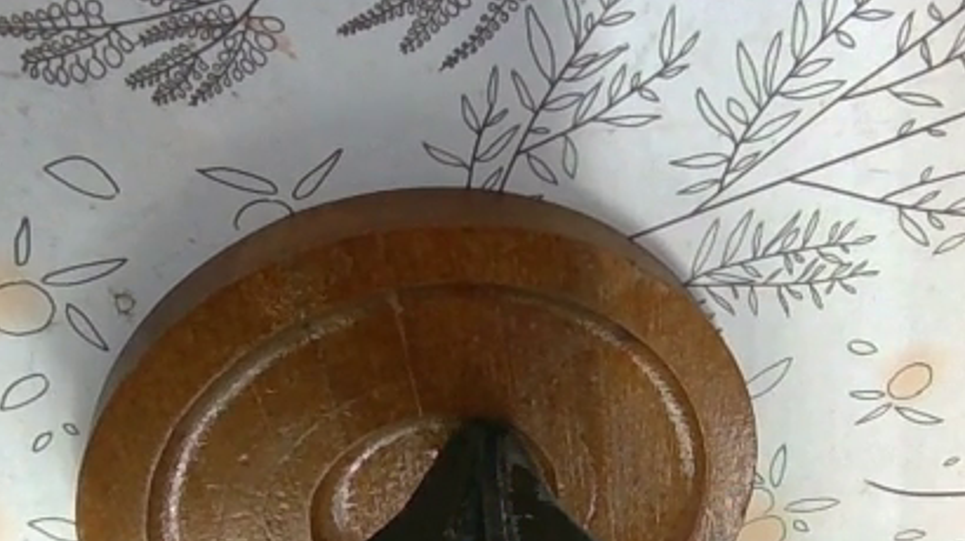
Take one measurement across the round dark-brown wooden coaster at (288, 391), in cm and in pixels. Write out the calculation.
Physical size ≈ 9.7 cm
Opposite edges: (107, 396), (747, 396)
Apparent size = 747 − 107 = 640 px
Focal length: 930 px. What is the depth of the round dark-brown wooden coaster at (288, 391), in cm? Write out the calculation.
Distance from the camera = focal length × physical size / apparent size = 930 × 9.7 / 640 = 14.1 cm
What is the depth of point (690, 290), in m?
0.15
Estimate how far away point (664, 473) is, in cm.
15.1
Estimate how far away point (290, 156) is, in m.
0.12
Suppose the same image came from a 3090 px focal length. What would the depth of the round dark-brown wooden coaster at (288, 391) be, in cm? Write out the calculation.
Distance from the camera = focal length × physical size / apparent size = 3090 × 9.7 / 640 = 46.8 cm
